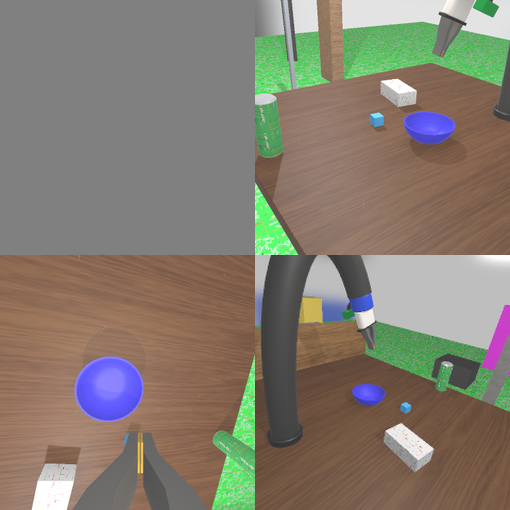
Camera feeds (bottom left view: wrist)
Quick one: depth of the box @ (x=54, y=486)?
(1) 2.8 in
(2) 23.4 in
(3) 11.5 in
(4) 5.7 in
3
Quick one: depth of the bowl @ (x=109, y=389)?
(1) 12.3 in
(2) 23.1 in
1
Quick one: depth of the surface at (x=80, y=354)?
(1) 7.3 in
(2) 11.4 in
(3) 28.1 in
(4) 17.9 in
2
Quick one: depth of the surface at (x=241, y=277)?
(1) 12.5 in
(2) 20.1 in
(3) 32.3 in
1
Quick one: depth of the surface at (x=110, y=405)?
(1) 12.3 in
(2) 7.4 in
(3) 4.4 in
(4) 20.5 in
1
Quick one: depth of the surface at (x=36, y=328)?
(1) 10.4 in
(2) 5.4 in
1
